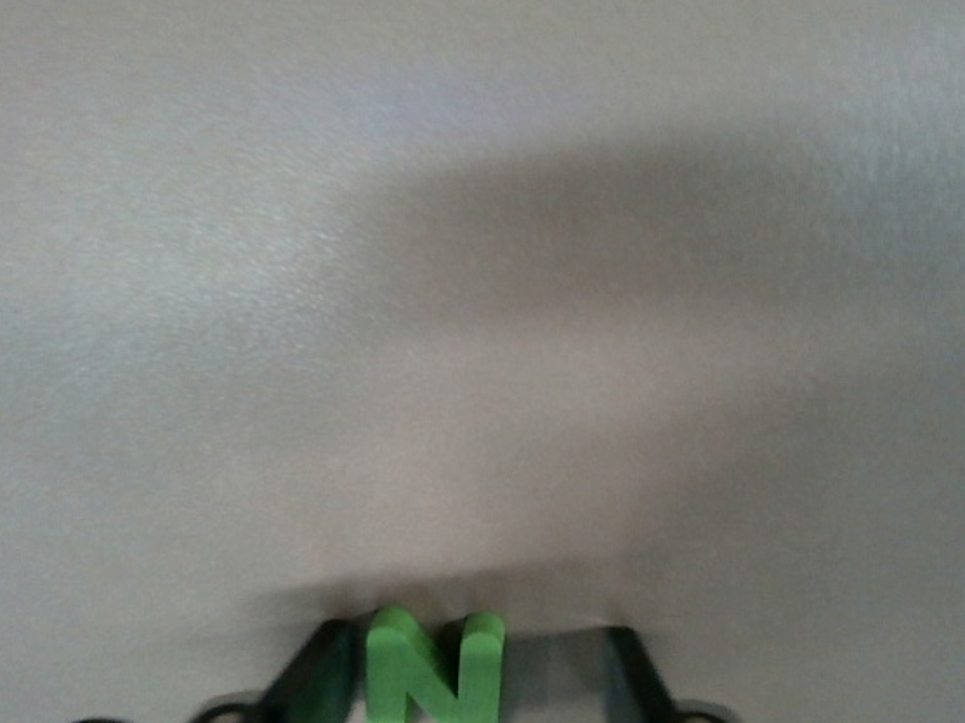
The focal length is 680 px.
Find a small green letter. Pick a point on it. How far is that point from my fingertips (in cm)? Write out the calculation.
Where the fingertips would meet: pixel (478, 672), depth ~ 16.4 cm
Small green letter: pixel (405, 670), depth ~ 14.5 cm
Forward = object depth - fingertip depth = 14.5 - 16.4 = -1.9 cm
Right of the fingertips ~ -1.5 cm
Down from the fingertips ~ -0.8 cm
Total distance = sqrt(forward**2 + right**2 + down**2) = sqrt((-1.9)**2 + (-1.5)**2 + (-0.8)**2) = 2.5 cm
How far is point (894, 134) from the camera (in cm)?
12.3
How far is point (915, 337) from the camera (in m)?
0.133
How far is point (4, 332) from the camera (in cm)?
13.5
